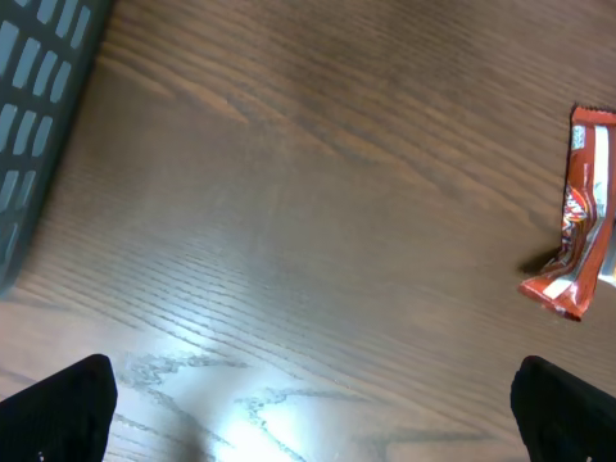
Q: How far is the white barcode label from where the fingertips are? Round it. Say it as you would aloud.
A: thirty-five centimetres
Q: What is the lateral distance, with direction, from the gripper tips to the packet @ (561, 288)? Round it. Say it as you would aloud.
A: nineteen centimetres right
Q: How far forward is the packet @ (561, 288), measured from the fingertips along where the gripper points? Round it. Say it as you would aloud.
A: twenty centimetres
